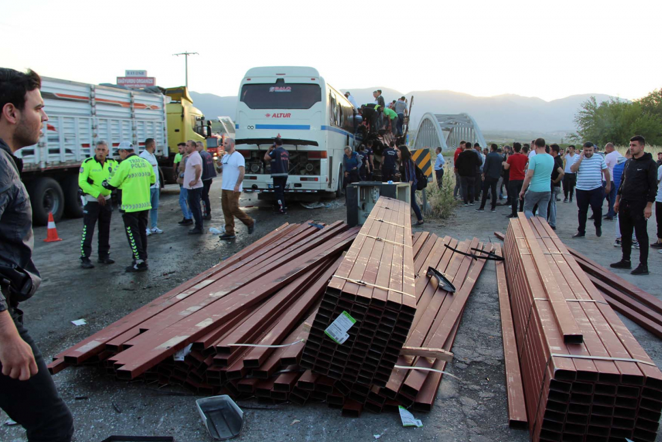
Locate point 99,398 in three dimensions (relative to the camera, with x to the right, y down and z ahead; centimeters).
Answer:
(-177, 136, 353)

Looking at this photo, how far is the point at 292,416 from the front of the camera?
330 cm

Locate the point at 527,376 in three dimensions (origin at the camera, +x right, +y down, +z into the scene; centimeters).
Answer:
(149, 118, 348)

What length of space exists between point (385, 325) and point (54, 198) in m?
11.0

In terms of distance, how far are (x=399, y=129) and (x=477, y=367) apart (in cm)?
1882

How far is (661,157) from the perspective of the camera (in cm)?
1239

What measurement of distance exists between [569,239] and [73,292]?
30.2ft

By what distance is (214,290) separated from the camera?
499cm

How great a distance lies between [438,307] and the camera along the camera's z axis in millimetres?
4970

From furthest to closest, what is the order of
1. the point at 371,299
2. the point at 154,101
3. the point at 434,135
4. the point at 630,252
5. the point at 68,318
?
1. the point at 434,135
2. the point at 154,101
3. the point at 630,252
4. the point at 68,318
5. the point at 371,299

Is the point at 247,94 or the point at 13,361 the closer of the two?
the point at 13,361

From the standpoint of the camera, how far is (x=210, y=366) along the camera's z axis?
351cm

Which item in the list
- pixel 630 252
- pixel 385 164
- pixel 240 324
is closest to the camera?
pixel 240 324

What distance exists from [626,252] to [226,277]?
6152 millimetres

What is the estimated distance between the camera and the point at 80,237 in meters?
9.68

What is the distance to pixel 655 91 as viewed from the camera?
42.3 metres

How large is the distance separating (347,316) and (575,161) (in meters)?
12.1

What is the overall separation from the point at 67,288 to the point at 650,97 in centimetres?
5044

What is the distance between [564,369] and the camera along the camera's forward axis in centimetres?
268

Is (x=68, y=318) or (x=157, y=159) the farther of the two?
(x=157, y=159)

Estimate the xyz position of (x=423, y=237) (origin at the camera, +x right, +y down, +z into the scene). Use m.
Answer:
(1.63, 0.28, 8.09)

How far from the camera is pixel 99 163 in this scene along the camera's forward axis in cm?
735

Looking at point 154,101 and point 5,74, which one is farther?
point 154,101
